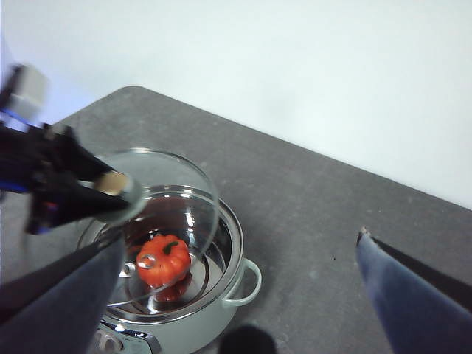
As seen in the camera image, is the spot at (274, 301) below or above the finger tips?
The spot at (274, 301) appears below the finger tips in the camera image.

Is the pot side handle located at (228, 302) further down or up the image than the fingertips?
In the image, the pot side handle located at (228, 302) appears further down.

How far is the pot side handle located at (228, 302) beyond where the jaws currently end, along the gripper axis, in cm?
The pot side handle located at (228, 302) is 23.2 cm ahead.

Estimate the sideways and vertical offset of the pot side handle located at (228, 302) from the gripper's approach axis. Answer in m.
The alignment correction needed for the pot side handle located at (228, 302) in the tool frame is 0.016 m to the left and 0.241 m down.

